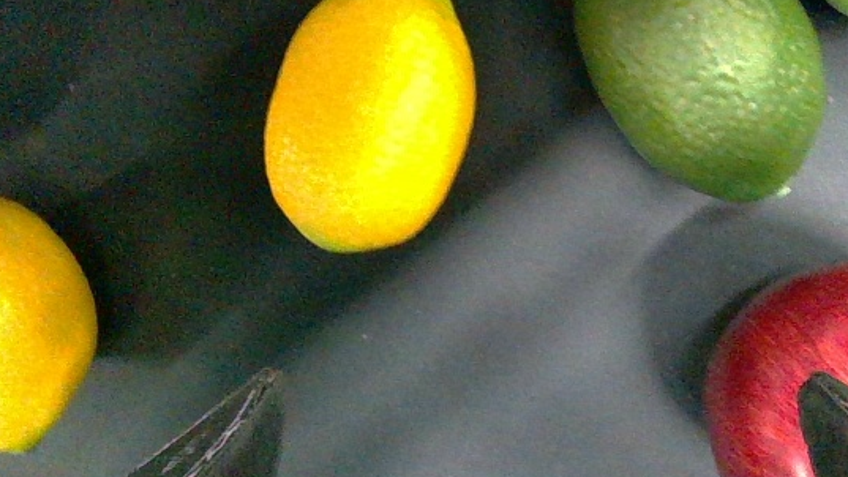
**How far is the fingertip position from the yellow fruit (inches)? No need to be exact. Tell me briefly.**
Something like 7 inches.

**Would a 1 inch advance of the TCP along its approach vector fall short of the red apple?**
yes

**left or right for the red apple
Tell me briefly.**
From what I can see, right.

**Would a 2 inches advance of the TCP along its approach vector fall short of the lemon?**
yes

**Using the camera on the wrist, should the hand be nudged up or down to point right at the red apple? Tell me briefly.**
Down, in its own frame.

